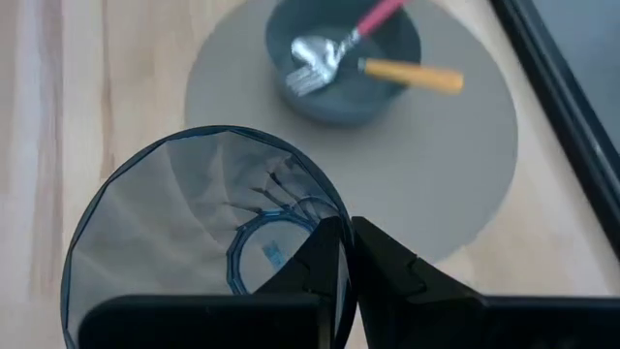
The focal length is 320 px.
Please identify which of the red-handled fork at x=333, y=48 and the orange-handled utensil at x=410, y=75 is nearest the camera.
That's the orange-handled utensil.

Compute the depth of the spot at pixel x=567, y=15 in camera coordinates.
Somewhere near 418mm.

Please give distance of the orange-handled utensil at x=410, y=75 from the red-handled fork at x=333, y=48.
Roughly 110mm in a straight line.

